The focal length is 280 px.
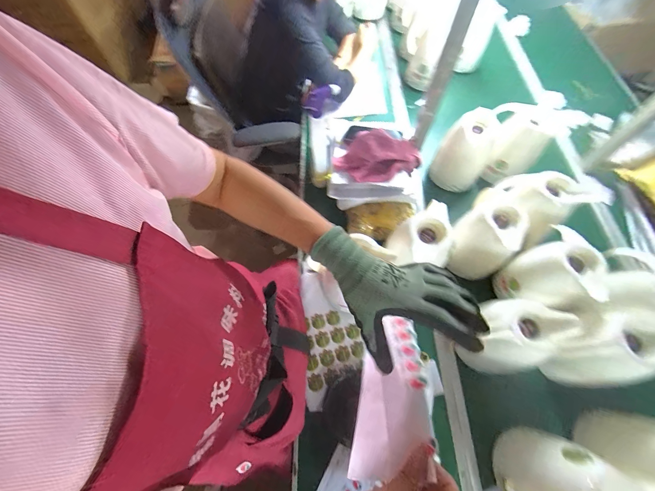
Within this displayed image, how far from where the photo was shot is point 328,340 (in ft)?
2.166

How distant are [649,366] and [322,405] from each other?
589 mm

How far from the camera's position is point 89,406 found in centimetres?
16.8

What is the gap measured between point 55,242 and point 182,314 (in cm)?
9.0

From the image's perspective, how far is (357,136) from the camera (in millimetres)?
695

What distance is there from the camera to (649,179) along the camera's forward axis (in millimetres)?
721

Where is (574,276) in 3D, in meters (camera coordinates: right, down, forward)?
(0.479, 0.060, 0.535)

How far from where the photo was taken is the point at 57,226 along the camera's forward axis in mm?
166

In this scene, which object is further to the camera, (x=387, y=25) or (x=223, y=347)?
(x=387, y=25)

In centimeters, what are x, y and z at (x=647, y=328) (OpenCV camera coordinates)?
(59.2, 15.4, 51.0)

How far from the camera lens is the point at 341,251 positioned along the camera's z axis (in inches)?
12.83

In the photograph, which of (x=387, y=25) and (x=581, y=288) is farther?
(x=387, y=25)

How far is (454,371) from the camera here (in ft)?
2.027

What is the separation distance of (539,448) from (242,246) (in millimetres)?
774

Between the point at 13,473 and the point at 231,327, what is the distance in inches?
6.73

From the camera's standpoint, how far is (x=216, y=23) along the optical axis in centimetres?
104.2

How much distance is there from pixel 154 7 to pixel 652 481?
153.7 cm

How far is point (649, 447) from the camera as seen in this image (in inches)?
18.29

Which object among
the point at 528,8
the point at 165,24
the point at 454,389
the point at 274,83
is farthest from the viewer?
the point at 528,8

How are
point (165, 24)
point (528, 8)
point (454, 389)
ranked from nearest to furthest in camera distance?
1. point (454, 389)
2. point (165, 24)
3. point (528, 8)

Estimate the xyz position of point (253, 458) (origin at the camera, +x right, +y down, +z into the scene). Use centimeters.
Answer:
(-12.2, 34.9, 45.2)

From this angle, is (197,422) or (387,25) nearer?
(197,422)

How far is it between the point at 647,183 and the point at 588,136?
14.44 inches
